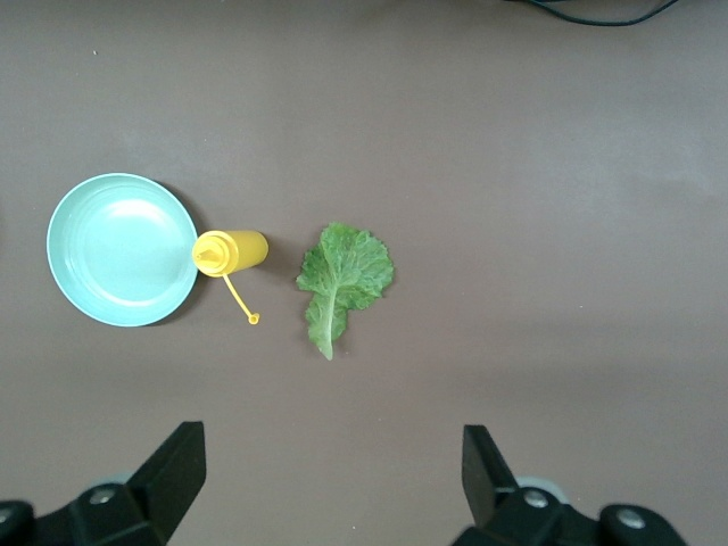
From the camera, how far is pixel (x=654, y=462)?
Options: 1105 millimetres | 1986 millimetres | 614 millimetres | 342 millimetres
Answer:
614 millimetres
Tell me the distance between the camera and pixel (x=655, y=190).
Options: 1024 millimetres | 1843 millimetres | 316 millimetres | 569 millimetres
Answer:
569 millimetres
Estimate depth: pixel (x=112, y=213).
Options: 575 millimetres | 273 millimetres
Answer:
575 millimetres
Distance between pixel (x=16, y=125) and pixel (x=243, y=463) please
Options: 1055 millimetres | 546 millimetres
Answer:
546 millimetres
I'm checking: pixel (x=243, y=463) further than 1000 millimetres from the camera?
Options: Yes | No
Answer:
No
how far between pixel (x=367, y=253) and pixel (x=655, y=190)
Options: 589 millimetres | 384 millimetres
Answer:
384 millimetres
Distance, pixel (x=654, y=462) to pixel (x=428, y=54)?
Options: 1068 millimetres | 638 millimetres | 227 millimetres | 381 millimetres
Answer:
638 millimetres
